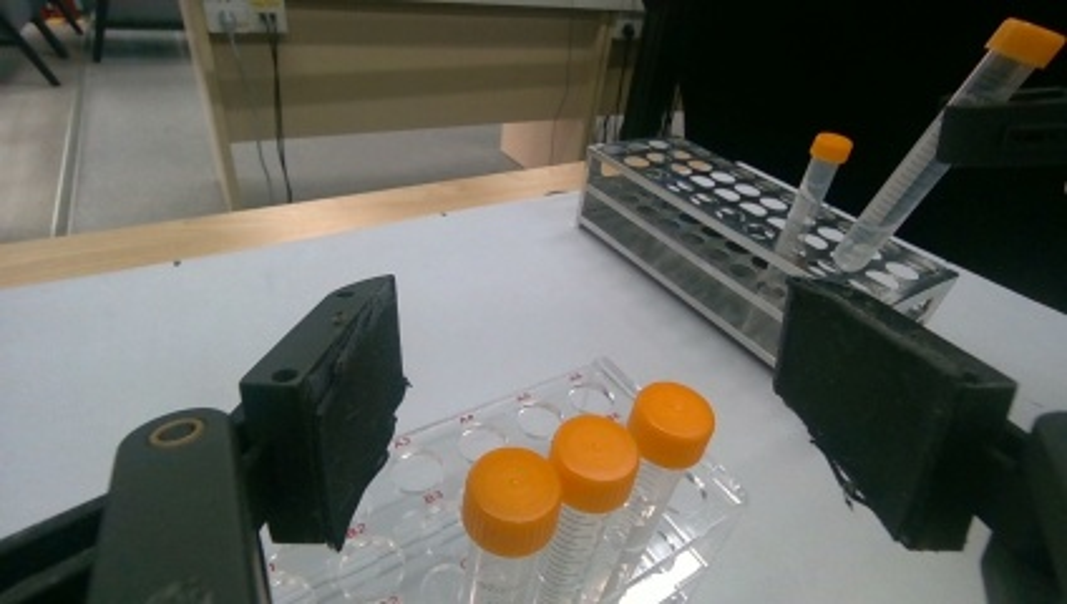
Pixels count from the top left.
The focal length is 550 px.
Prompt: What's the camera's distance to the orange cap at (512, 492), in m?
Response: Roughly 0.114 m.

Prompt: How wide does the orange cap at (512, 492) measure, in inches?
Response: I'd put it at 0.8 in.

